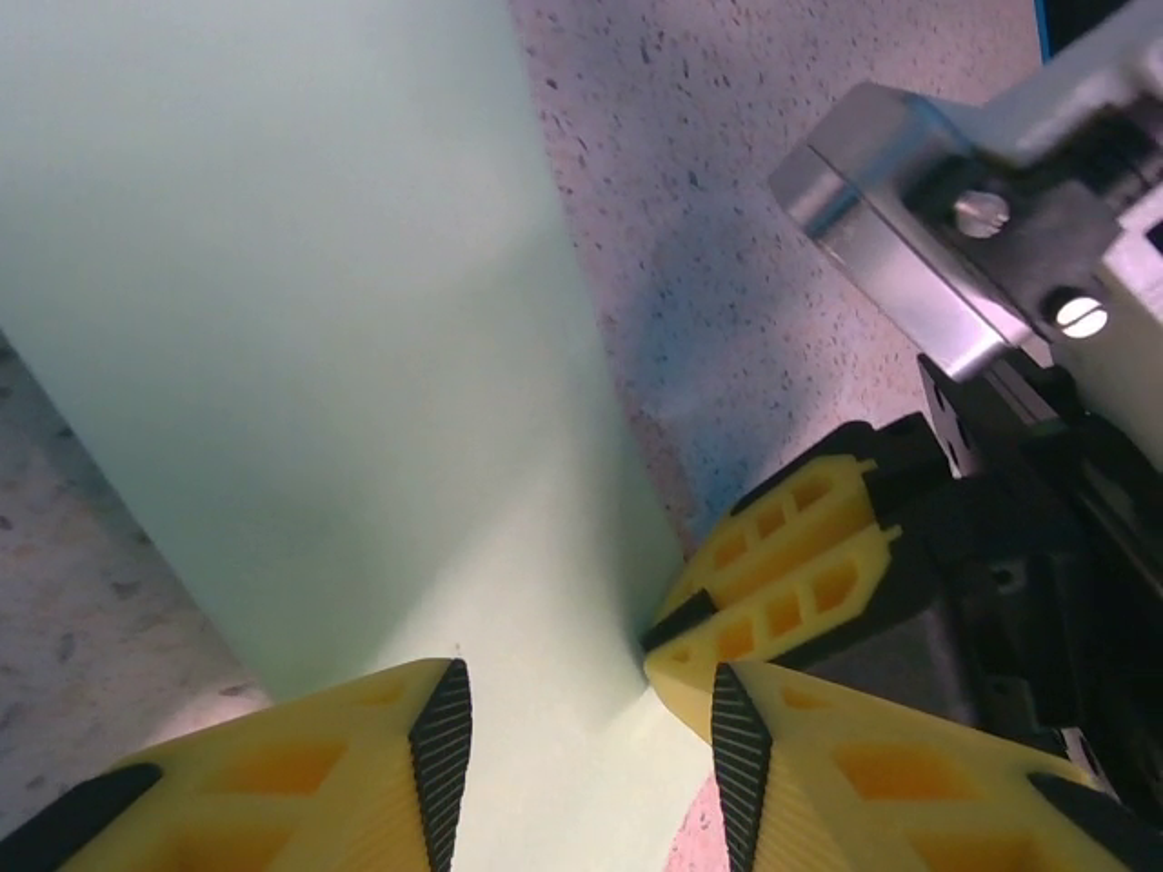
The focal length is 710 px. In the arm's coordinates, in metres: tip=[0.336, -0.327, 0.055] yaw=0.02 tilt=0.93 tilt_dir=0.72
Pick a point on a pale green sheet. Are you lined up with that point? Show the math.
Pale green sheet: at (293, 291)
Where the gripper would land, going straight down: (417, 642)
Error right in the image ≈ -0.024 m
Error up in the image ≈ 0.057 m
Image right, in the arm's axes = (cos(yaw), sin(yaw)) = (cos(0.02), sin(0.02)) = (1.000, 0.020)
Image up, in the arm's axes = (-sin(yaw), cos(yaw)) = (-0.020, 1.000)
Move = error right * image right + error up * image up = -0.024 * (1.000, 0.020) + 0.057 * (-0.020, 1.000) = (-0.025, 0.057) m
Goal = tip + move = (0.336, -0.327) + (-0.025, 0.057) = (0.311, -0.270) m
Length of the move = sqrt((-0.025)^2 + 0.057^2) = 0.062 m
Lined up (within 0.02 m)? 0.062 >= 0.02, so no
